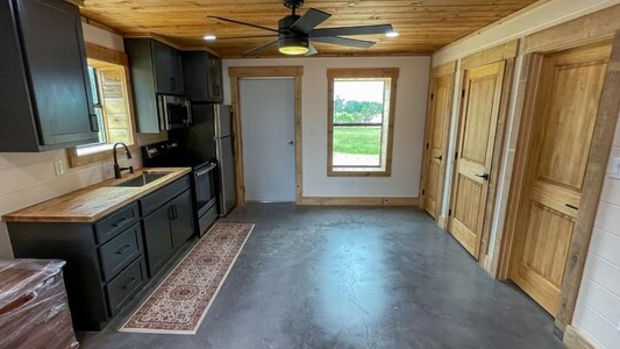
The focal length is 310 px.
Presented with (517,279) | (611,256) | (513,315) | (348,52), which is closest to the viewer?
(611,256)

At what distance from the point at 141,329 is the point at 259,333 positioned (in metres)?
0.88

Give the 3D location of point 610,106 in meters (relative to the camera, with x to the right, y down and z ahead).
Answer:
(1.72, -0.39, 1.83)

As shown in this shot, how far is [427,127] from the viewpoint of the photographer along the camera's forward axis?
4.82 meters

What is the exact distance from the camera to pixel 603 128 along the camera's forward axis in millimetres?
1872

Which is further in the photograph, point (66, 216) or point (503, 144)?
point (503, 144)

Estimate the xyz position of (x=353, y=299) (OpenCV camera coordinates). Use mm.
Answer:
(362, 1065, 2635)

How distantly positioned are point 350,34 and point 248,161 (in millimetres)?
3450

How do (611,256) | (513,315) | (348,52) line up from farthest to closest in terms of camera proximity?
(348,52) > (513,315) > (611,256)

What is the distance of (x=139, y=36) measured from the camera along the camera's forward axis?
331cm

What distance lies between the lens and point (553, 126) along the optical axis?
2.49 meters

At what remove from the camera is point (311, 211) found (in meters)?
4.90

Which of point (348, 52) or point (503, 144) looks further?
point (348, 52)

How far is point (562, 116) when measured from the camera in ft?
7.86

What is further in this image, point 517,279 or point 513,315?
point 517,279

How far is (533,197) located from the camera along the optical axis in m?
2.67

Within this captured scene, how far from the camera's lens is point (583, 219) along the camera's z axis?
2003mm

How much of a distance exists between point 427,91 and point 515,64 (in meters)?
2.08

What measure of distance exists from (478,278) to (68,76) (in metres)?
3.83

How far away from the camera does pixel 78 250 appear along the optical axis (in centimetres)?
207

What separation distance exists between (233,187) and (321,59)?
94.9 inches

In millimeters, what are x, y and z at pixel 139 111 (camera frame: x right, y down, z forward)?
(-1925, -710, 3449)

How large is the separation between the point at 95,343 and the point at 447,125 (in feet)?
13.8
